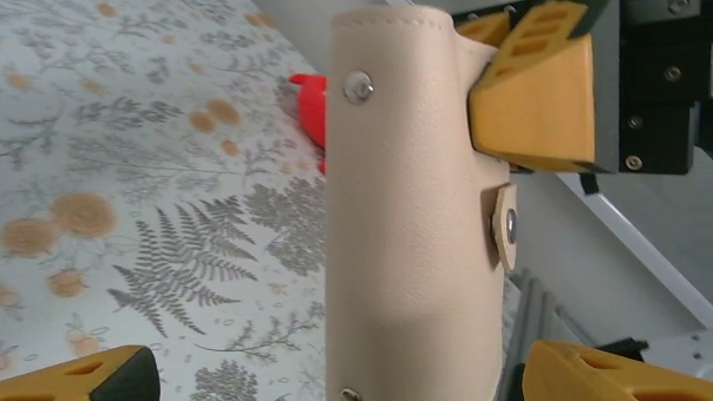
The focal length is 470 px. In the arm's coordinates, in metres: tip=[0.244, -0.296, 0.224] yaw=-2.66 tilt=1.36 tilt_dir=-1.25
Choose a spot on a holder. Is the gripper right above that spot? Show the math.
Holder: pixel (412, 241)
Spot straight below the gripper: below the picture
Offset right in the picture ~ 0.005 m
Offset up in the picture ~ 0.022 m
Picture right, in the arm's axes = (cos(yaw), sin(yaw)) = (cos(-2.66), sin(-2.66)) = (-0.886, -0.463)
Picture up, in the arm's axes = (-sin(yaw), cos(yaw)) = (0.463, -0.886)
Move = offset right * picture right + offset up * picture up = 0.005 * (-0.886, -0.463) + 0.022 * (0.463, -0.886) = (0.006, -0.022) m
New position = tip + move = (0.244, -0.296) + (0.006, -0.022) = (0.250, -0.318) m
Length of the move = sqrt(0.006**2 + (-0.022)**2) = 0.023 m
Lined up (within 0.02 m)? 0.023 >= 0.02, so no
